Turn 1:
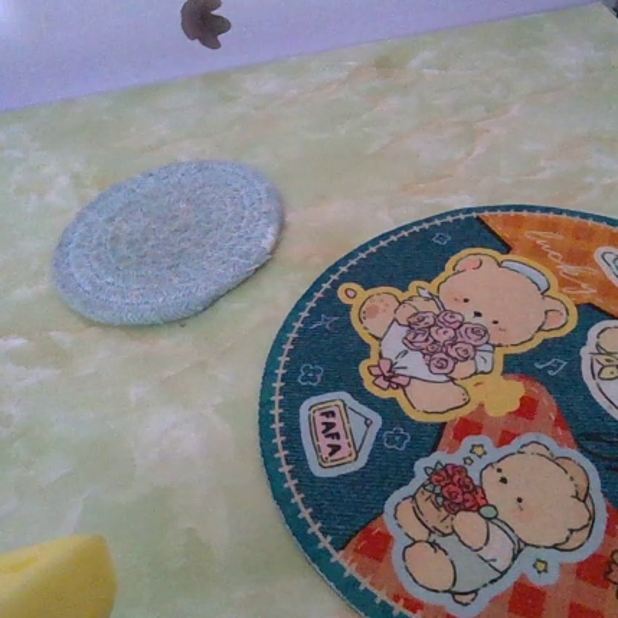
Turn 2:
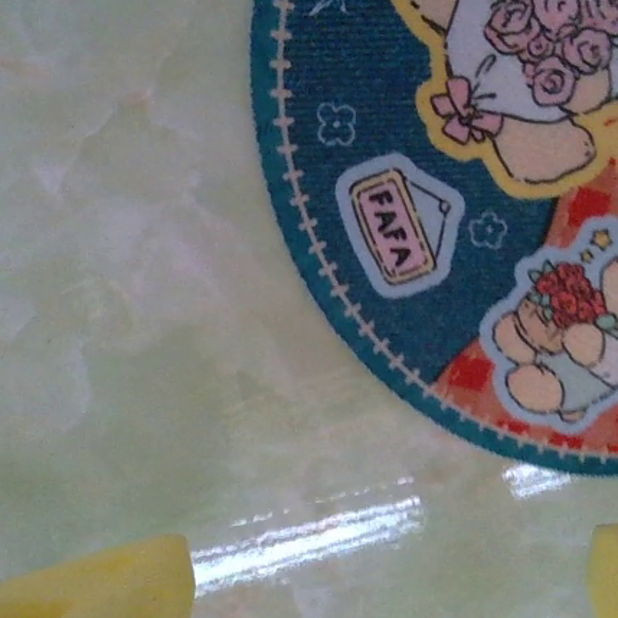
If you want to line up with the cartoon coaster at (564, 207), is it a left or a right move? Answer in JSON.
{"estimate": "right"}
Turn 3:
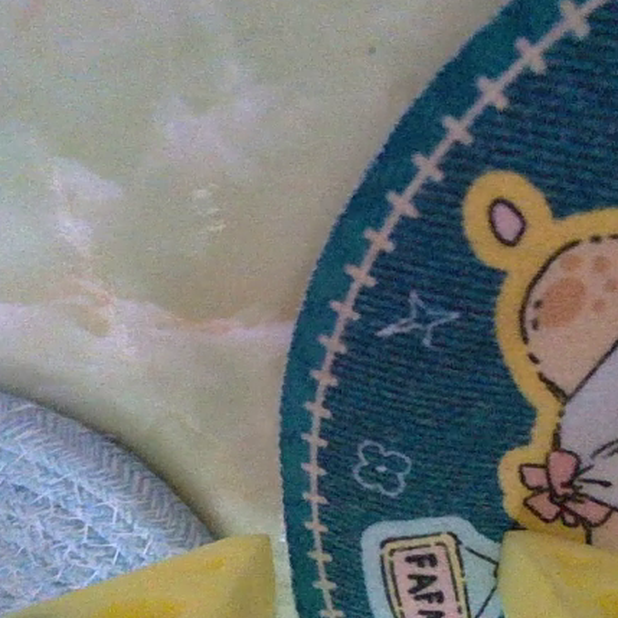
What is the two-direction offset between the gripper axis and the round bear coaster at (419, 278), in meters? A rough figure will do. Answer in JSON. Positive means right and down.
{"right_m": 0.00, "down_m": -0.05}
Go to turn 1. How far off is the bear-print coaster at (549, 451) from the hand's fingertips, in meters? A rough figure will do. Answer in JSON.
{"estimate_m": 0.09}
